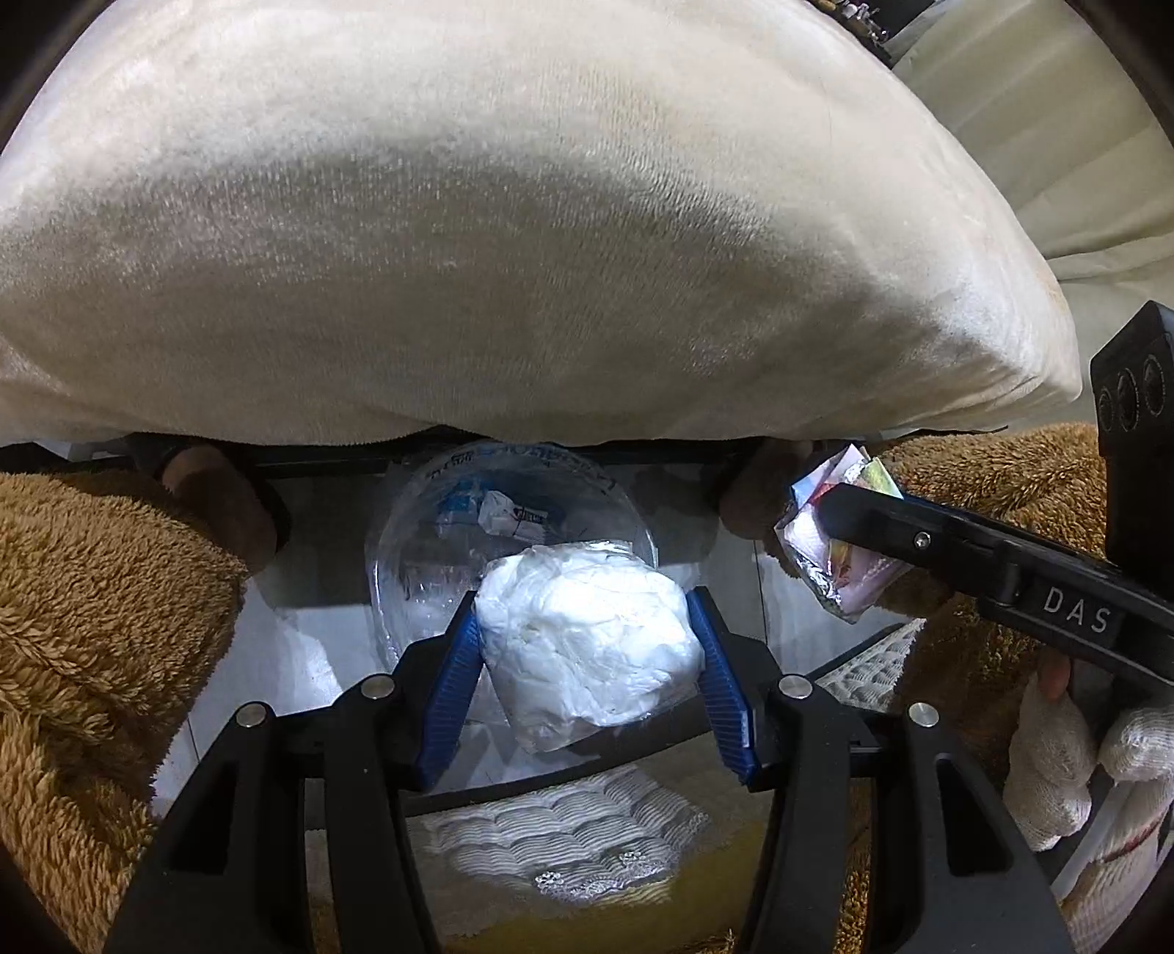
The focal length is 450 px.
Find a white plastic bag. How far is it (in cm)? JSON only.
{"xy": [588, 643], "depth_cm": 10.0}
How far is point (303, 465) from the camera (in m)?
0.407
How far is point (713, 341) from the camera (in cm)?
15.6
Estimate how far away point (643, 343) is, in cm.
15.2
